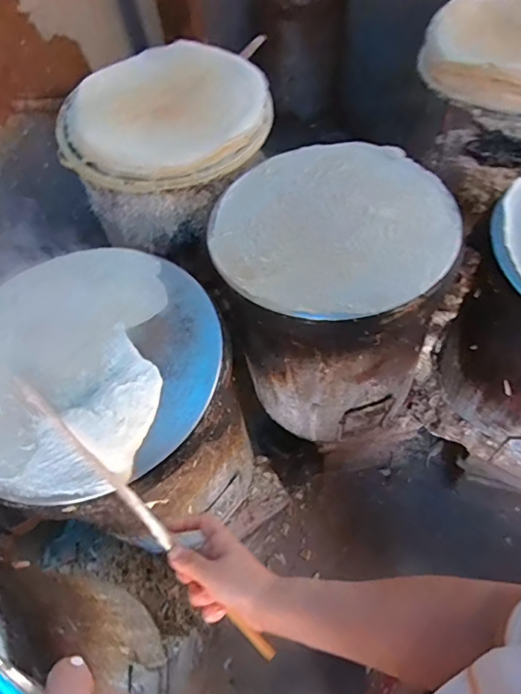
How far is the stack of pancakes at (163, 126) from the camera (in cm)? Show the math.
Opposite edges: (57, 146), (271, 94)
Real span ~ 41.4 cm
Apparent span = sqrt((271 - 57)**2 + (146 - 94)**2) = 220 px
Focal length ~ 480 px
Depth = focal length * real span / apparent span = 480 * 41.4 / 220 = 90.3 cm
